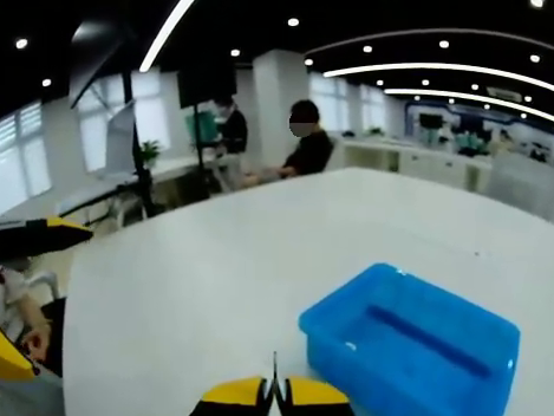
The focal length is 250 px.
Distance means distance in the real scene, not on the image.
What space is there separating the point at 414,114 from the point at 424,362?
5.739 metres

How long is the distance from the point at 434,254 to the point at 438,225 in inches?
6.04

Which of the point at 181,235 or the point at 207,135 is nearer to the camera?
the point at 181,235

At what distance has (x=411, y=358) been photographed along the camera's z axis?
176 mm

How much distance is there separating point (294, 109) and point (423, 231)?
5.224ft

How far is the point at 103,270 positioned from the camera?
1.269 ft

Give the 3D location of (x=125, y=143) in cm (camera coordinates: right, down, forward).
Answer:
(-44.9, -21.5, 64.4)

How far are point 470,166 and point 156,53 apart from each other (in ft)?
13.481

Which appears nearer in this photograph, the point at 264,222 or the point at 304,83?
the point at 264,222

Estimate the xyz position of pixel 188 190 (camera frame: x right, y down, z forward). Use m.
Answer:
(-0.882, -0.192, 2.406)

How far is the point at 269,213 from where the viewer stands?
1.928 feet

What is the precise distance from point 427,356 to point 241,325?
0.646 feet

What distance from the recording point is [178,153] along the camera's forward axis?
141.60 inches

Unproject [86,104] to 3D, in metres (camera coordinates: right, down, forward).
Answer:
(-2.806, -1.740, 2.753)

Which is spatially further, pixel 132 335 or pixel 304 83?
pixel 304 83

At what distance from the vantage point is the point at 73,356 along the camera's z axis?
0.183m

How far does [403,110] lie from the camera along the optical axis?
15.848ft

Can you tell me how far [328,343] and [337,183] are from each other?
0.727m

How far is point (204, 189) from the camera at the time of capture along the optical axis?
7.200 ft

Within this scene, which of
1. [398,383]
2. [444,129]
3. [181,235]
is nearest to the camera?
[398,383]

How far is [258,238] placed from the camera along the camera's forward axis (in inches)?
18.20

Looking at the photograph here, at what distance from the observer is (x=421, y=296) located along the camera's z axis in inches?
8.04

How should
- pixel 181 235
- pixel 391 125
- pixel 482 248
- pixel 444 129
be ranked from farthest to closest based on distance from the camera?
pixel 391 125 > pixel 444 129 > pixel 181 235 > pixel 482 248
